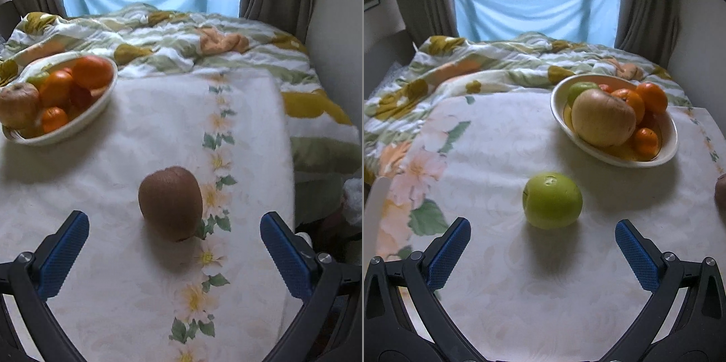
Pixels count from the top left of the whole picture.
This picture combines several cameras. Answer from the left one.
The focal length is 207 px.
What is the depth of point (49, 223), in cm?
18.2
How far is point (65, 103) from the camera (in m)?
0.25
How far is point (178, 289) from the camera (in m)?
0.15
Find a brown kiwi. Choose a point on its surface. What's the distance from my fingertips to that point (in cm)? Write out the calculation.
Where the fingertips would meet: at (174, 212), depth ≈ 12.9 cm
Brown kiwi: at (170, 201), depth ≈ 15.6 cm
Forward = object depth - fingertip depth = 15.6 - 12.9 = 2.7 cm
Right of the fingertips ≈ -0.3 cm
Down from the fingertips ≈ -0.1 cm
Total distance = sqrt(forward^2 + right^2 + down^2) = sqrt(2.7^2 + (-0.3)^2 + (-0.1)^2) = 2.7 cm
